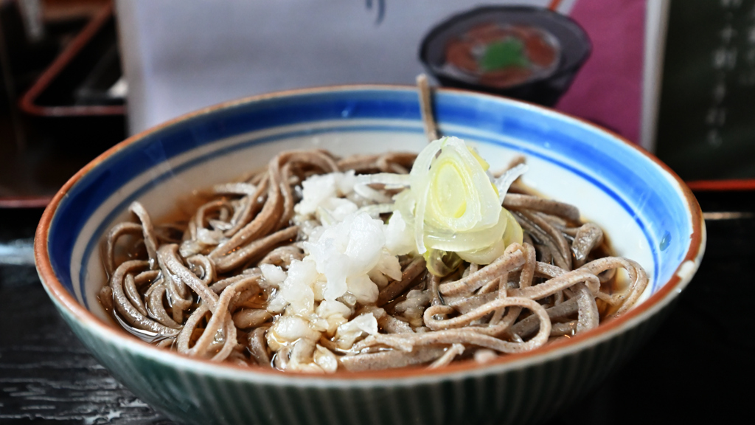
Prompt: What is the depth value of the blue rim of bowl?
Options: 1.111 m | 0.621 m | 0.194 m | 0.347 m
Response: 0.194 m

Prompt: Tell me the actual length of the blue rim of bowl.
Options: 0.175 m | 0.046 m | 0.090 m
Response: 0.175 m

